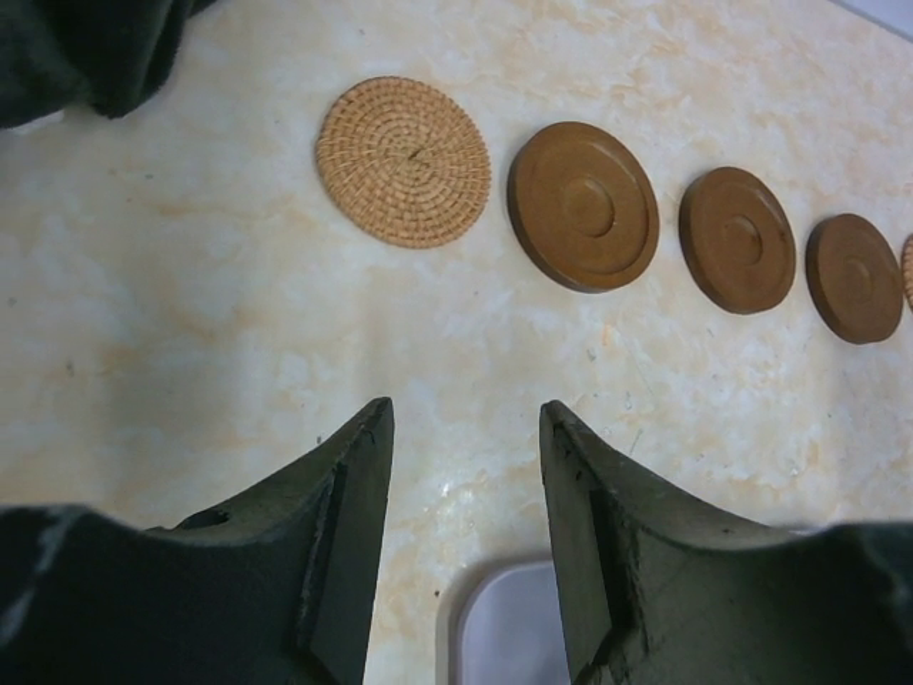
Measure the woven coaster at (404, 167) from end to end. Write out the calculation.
Actual size ≈ 9.6 cm
Edges: (339, 98), (468, 227)
Size in the image = √((468 - 339)² + (227 - 98)²) = 182 px
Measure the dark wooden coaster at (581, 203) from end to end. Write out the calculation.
Actual size ≈ 10.6 cm
Edges: (544, 130), (621, 286)
Size in the image = √((621 - 544)² + (286 - 130)²) = 174 px
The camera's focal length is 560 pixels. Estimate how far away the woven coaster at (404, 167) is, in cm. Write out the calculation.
Distance from the camera = focal length · actual size / size in the image = 560 · 9.6 / 182 = 29.5 cm
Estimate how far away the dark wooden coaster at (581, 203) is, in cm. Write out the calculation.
Distance from the camera = focal length · actual size / size in the image = 560 · 10.6 / 174 = 34.1 cm
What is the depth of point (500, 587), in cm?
28.3
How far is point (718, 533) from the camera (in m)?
0.064
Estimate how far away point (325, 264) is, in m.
0.279
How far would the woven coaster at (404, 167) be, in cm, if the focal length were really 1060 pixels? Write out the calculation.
Distance from the camera = focal length · actual size / size in the image = 1060 · 9.6 / 182 = 55.9 cm
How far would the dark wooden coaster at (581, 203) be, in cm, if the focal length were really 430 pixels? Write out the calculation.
Distance from the camera = focal length · actual size / size in the image = 430 · 10.6 / 174 = 26.2 cm
